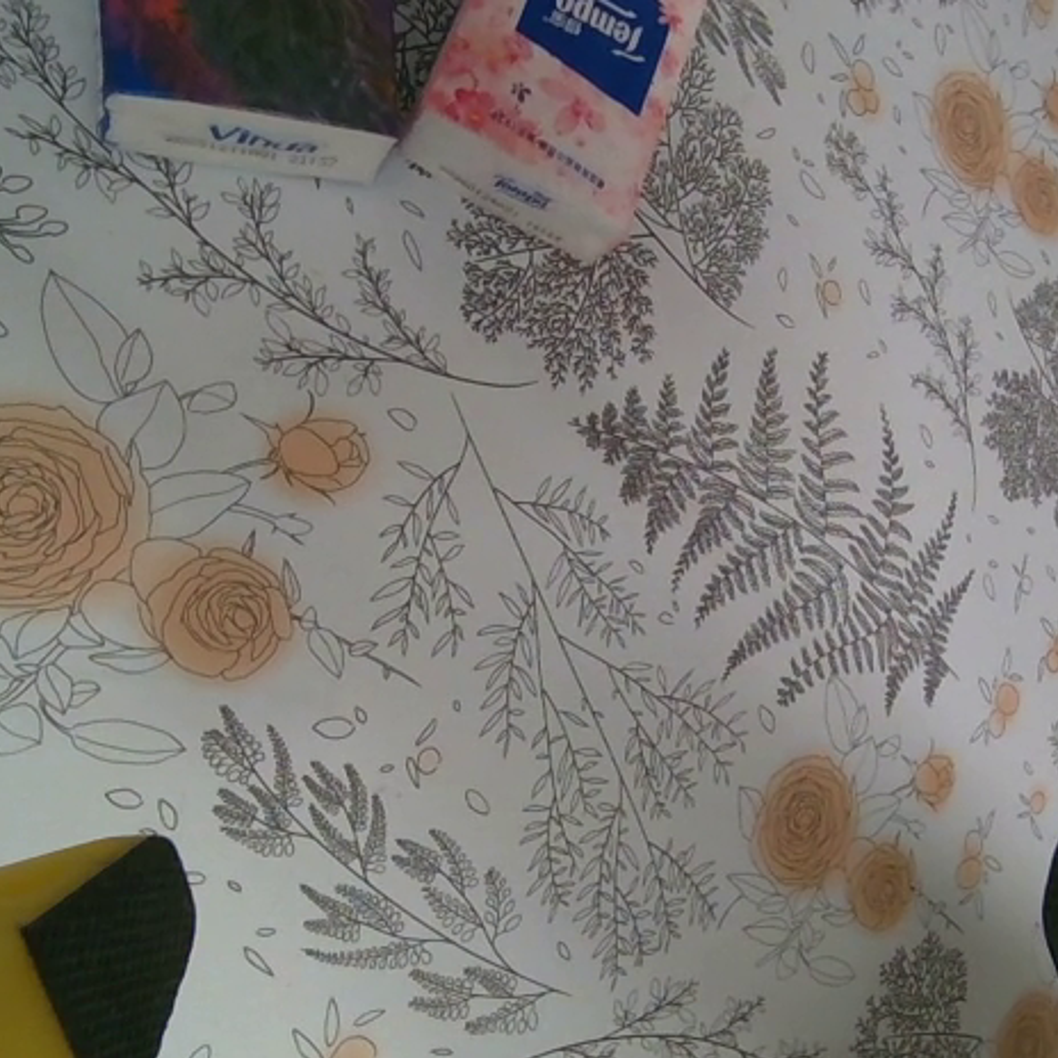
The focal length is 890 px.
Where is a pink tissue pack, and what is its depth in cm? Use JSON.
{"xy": [550, 92], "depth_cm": 19.1}
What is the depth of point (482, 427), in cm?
21.3
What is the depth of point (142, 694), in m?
0.176
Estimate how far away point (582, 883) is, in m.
0.227
